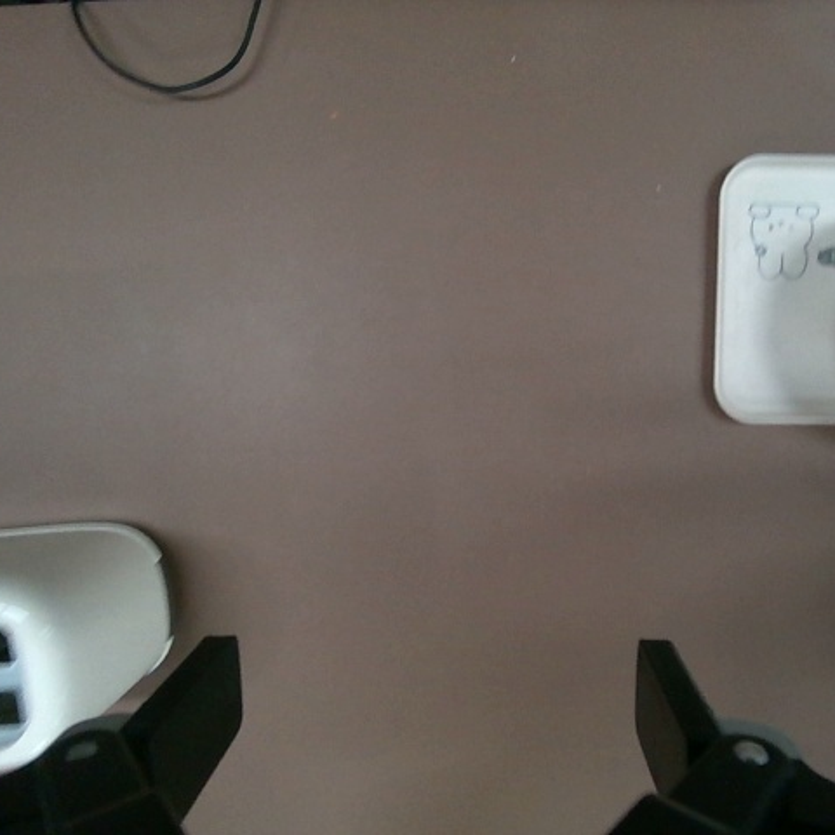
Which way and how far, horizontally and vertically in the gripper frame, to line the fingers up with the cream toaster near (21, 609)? 0.280 meters to the left / 0.077 meters down
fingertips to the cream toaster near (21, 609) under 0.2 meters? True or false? false
